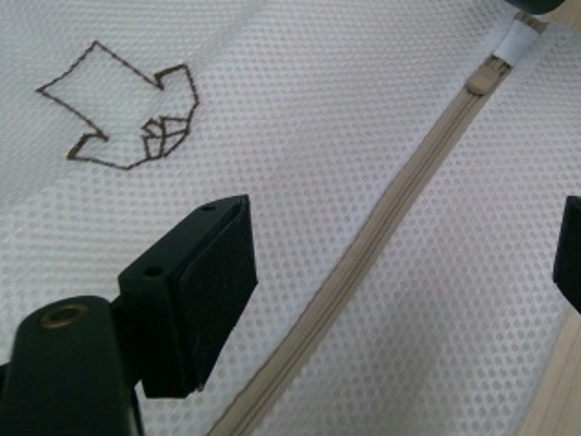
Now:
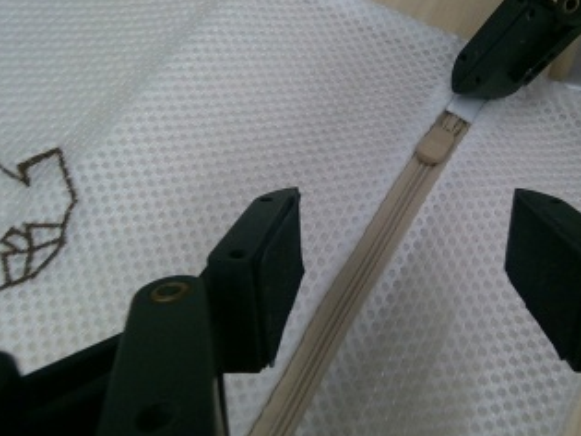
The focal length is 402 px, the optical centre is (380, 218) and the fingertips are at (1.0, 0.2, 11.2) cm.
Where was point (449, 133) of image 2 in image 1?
[495, 72]
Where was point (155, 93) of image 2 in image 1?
[261, 26]
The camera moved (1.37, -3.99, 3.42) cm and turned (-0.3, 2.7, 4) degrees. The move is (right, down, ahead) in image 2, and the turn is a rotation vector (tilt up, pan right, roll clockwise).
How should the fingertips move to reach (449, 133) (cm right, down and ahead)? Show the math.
Match in image 1: (495, 72)
Lens distortion: small
Without the rotation = (495, 72) rotated by (0.3, -2.7, -4) degrees = (465, 64)
Disparity in y = 64 - 133 = -69 px
Pixels from centre = 64 - 218 = -154 px
Depth = (focal length * move down - pixels from centre * move ahead) / disparity = (402 * (-3.99) - (-154) * 3.42) / (-69) = (-1603.98 - (-526.68)) / (-69) = -1077.3 / (-69) = 15.6 cm
Right of the camera = (x - centre x) * depth / focal length = (449 - 380) * 15.6 / 402 = 2.7 cm
Down from the camera = (y - centre y) * depth / focal length = (133 - 218) * 15.6 / 402 = -3.3 cm
Offset = (right, down, depth) - fingertips = (2.7, -3.3, 15.6) - (1.0, 0.2, 11.2) = (1.7, -3.5, 4.4) cm
Between the fingers? no
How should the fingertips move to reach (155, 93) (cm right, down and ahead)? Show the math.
Match in image 1: (261, 26)
Lens distortion: small
Without the rotation = (261, 26) rotated by (0.3, -2.7, -4) degrees = (226, 30)
Disparity in x = 226 - 155 = 71 px
Pixels from centre = 226 - 380 = -154 px
Depth = (focal length * move right - pixels from centre * move ahead) / disparity = (402 * 1.37 - (-154) * 3.42) / 71 = (550.74 - (-526.68)) / 71 = 1077.42 / 71 = 15.2 cm
Right of the camera = (x - centre x) * depth / focal length = (155 - 380) * 15.2 / 402 = -8.5 cm
Down from the camera = (y - centre y) * depth / focal length = (93 - 218) * 15.2 / 402 = -4.7 cm
Offset = (right, down, depth) - fingertips = (-8.5, -4.7, 15.2) - (1.0, 0.2, 11.2) = (-9.5, -4.9, 4.0) cm
Between the fingers? no
